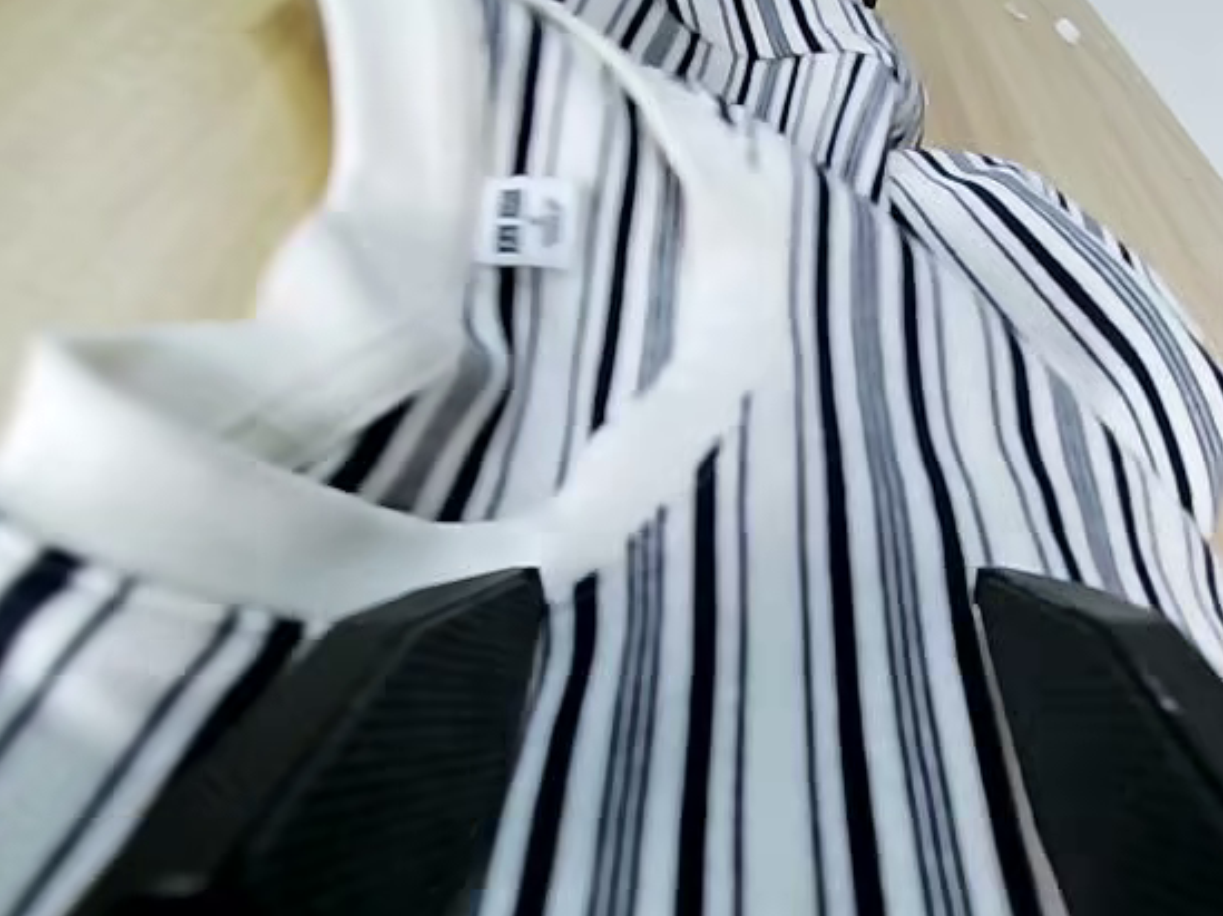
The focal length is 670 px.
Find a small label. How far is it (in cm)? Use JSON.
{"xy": [529, 217], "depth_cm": 14.6}
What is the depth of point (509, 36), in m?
0.163
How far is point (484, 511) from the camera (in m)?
0.114
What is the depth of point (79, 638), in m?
0.084
